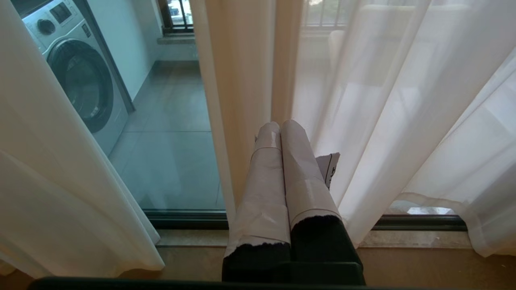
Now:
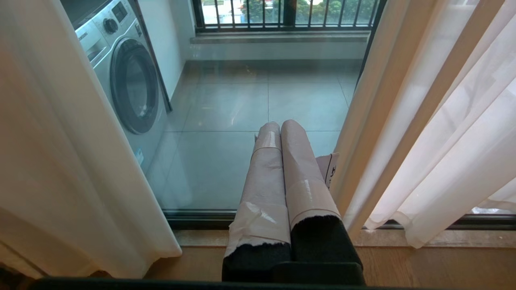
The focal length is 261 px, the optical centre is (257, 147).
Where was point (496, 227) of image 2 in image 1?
[434, 228]
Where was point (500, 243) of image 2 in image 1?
[434, 243]
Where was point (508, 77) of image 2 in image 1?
[389, 84]
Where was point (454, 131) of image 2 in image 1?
[357, 135]
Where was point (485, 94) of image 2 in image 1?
[374, 99]
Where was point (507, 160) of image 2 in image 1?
[406, 164]
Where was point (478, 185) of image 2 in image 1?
[390, 187]
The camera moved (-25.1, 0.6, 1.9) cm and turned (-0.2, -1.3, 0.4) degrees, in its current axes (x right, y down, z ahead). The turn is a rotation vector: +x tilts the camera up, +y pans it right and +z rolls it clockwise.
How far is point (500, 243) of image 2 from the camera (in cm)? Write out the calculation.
Same point in image 1: (434, 243)
Lens distortion: small
With the camera's turn undone = (434, 243) rotated by (0.2, 1.3, -0.4) degrees = (443, 242)
Parallax in x = 443 - 500 = -57 px
Pixels from centre = 443 - 257 = 186 px
Depth = (focal length * move right - pixels from centre * move ahead) / parallax = (261 * (-25.1) - 186 * 1.9) / (-57) = (-6551.1 - 353.4) / (-57) = -6904.5 / (-57) = 121.1 cm
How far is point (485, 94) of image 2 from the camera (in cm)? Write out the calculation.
Same point in image 1: (374, 99)
Lens distortion: too large to triangulate
Depth ~ 62.5 cm
